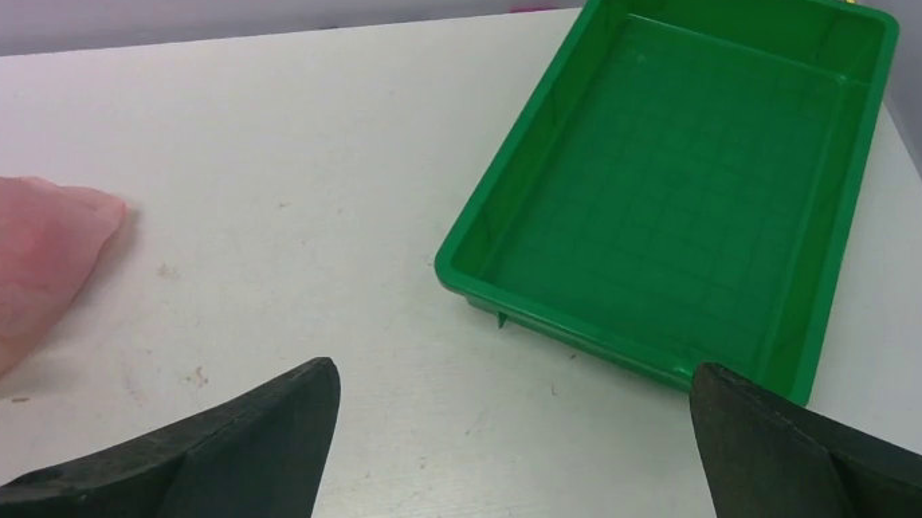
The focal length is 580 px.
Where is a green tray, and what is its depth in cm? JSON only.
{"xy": [648, 235], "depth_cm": 46.0}
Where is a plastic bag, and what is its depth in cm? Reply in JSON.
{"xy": [36, 226], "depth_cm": 40.0}
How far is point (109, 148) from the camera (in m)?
0.507
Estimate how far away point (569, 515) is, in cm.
37.3
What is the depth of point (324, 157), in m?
0.499
